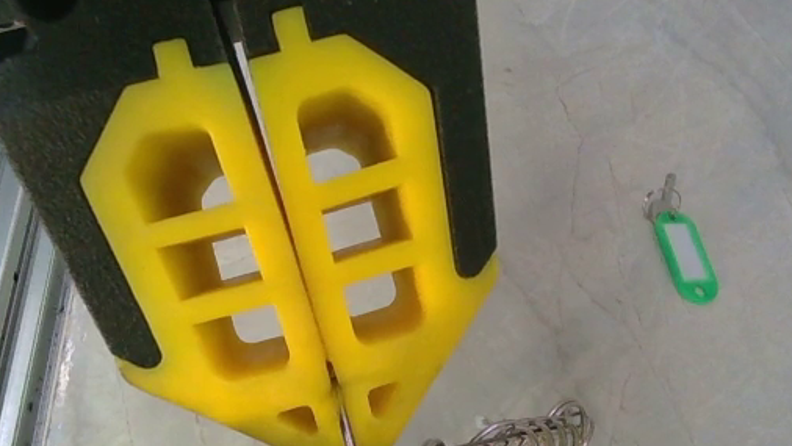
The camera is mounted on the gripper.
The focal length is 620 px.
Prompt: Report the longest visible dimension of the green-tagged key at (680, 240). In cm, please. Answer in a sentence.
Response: It measures roughly 6.2 centimetres.

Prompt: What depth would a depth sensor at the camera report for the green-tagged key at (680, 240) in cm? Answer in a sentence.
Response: The camera is 29.3 centimetres from the green-tagged key at (680, 240).

